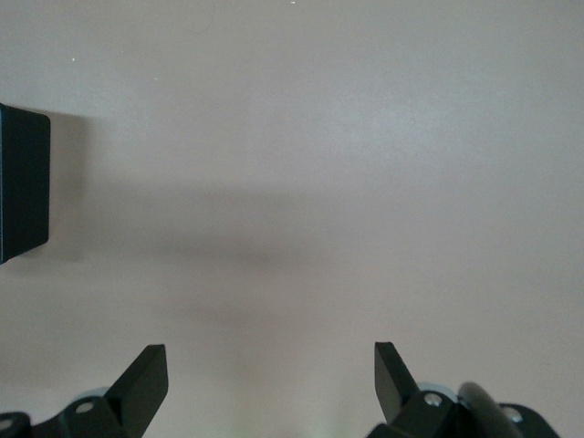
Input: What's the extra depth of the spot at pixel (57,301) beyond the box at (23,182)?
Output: That's about 0.112 meters.
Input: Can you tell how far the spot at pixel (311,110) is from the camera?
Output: That's 0.551 meters.
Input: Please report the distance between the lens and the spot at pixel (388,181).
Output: Depth: 0.560 meters.
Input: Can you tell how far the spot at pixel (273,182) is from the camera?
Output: 0.575 meters or so.
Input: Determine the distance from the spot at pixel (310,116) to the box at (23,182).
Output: Just about 0.452 meters.
